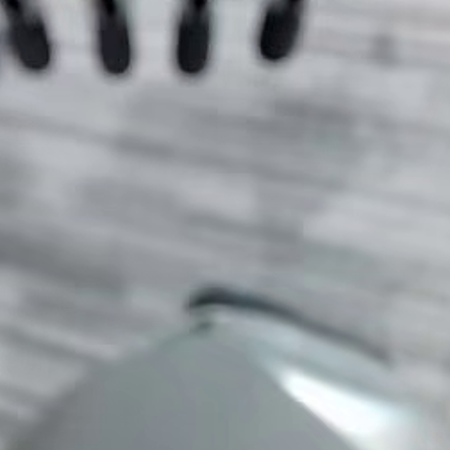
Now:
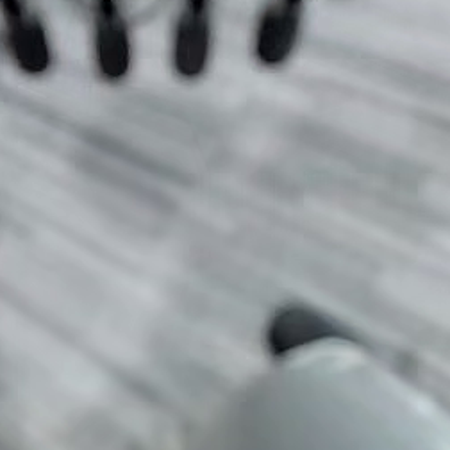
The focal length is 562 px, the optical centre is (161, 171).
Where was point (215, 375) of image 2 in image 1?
[217, 113]
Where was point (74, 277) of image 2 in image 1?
[53, 78]
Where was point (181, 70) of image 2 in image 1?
on the gripper
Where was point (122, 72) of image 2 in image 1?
on the gripper
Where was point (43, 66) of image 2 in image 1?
on the gripper
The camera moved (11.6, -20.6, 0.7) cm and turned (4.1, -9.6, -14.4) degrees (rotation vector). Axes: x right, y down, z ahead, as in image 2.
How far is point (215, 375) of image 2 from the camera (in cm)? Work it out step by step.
In image 1: (217, 113)
Lens distortion: small
Without the rotation = (217, 113) rotated by (-4.1, 9.6, 14.4) degrees = (321, 180)
Shift in y = 180 - 375 = -195 px
Pixels from centre = 180 - 171 = 9 px
Depth = (focal length * move down - pixels from centre * move ahead) / shift = (562 * (-20.6) - 9 * 0.7) / (-195) = (-11577.2 - 6.3) / (-195) = -11583.5 / (-195) = 59.4 cm
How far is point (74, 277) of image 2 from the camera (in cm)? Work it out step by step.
In image 1: (53, 78)
Lens distortion: small
Without the rotation = (53, 78) rotated by (-4.1, 9.6, 14.4) degrees = (169, 108)
Shift in y = 108 - 277 = -169 px
Pixels from centre = 108 - 171 = -63 px
Depth = (focal length * move down - pixels from centre * move ahead) / shift = (562 * (-20.6) - (-63) * 0.7) / (-169) = (-11577.2 - (-44.1)) / (-169) = -11533.1 / (-169) = 68.2 cm
